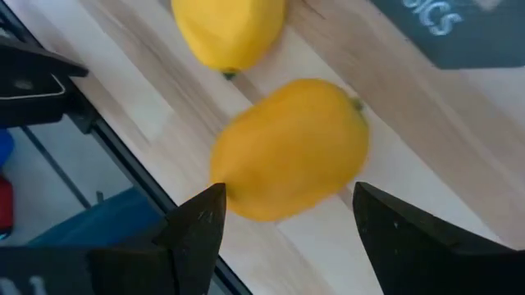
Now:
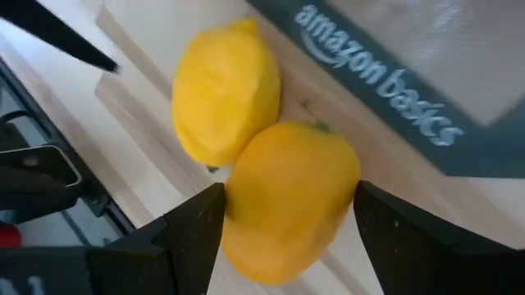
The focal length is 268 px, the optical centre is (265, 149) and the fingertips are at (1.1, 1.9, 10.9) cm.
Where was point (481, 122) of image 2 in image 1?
[482, 6]
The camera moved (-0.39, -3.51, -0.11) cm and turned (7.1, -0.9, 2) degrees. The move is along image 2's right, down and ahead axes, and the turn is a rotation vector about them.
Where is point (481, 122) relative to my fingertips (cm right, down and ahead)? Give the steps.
In image 1: (482, 6)
Lens distortion: small
With the camera's turn undone = (482, 6) rotated by (-7.1, 0.9, -2) degrees = (472, 38)
Shift in y = 38 - 122 = -84 px
Pixels from centre = 38 - 149 = -111 px
Depth = (focal length * move down - pixels from centre * move ahead) / shift = (268 * (-3.51) - (-111) * (-0.11)) / (-84) = (-940.68 - 12.21) / (-84) = -952.89 / (-84) = 11.3 cm
Right of the camera: about 9.3 cm
Down from the camera: about -1.2 cm
From the fingertips = (right, down, depth) - fingertips = (9.3, -1.2, 11.3) - (1.1, 1.9, 10.9) = (8.2, -3.1, 0.4) cm
Would the fingertips close on that exact spot? no
